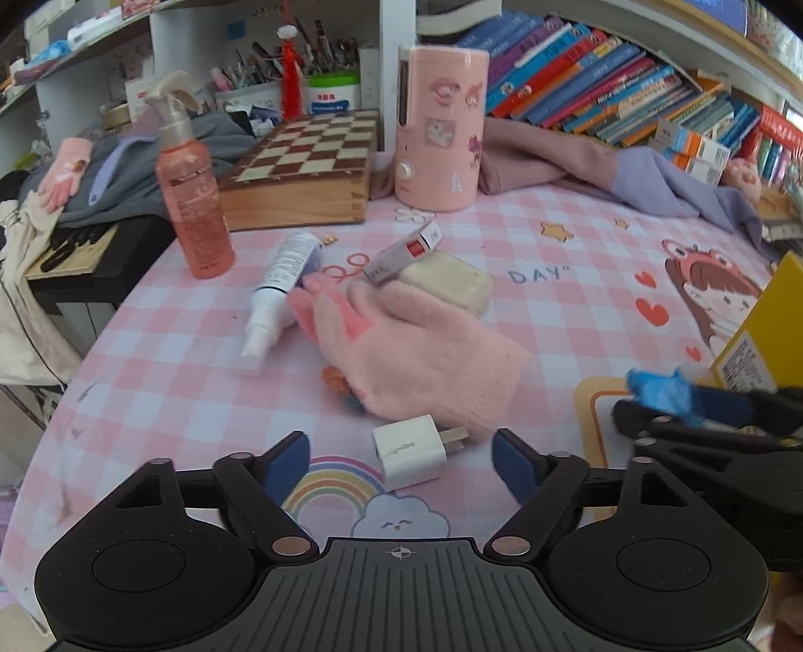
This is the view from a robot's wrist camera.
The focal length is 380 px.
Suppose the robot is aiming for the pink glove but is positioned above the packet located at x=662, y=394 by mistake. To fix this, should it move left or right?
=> Left.
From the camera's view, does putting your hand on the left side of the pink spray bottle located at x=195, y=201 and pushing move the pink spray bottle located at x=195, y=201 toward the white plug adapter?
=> Yes.
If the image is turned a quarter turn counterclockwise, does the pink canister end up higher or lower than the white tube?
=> Higher.
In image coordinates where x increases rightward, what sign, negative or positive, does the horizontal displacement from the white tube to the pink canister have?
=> Positive.
